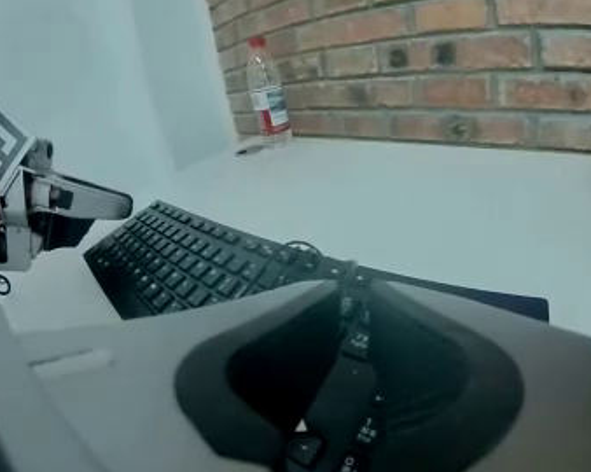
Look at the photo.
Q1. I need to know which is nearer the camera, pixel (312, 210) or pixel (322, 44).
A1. Pixel (312, 210).

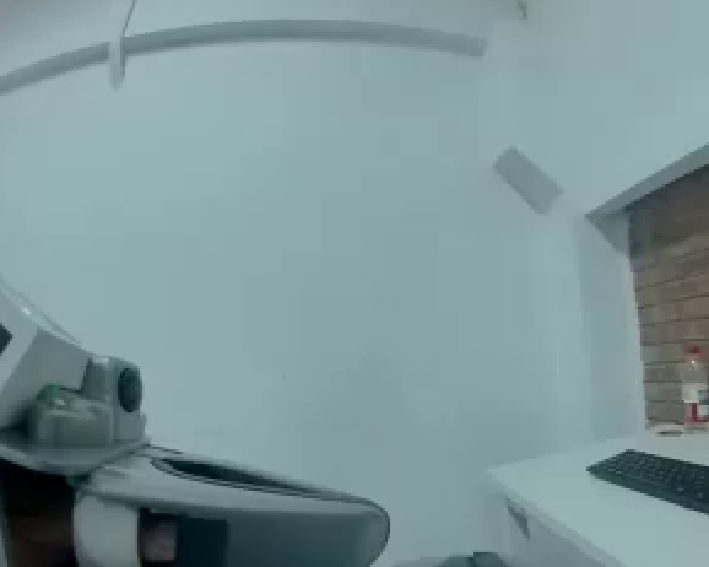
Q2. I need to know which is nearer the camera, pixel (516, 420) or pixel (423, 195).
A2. Pixel (516, 420).

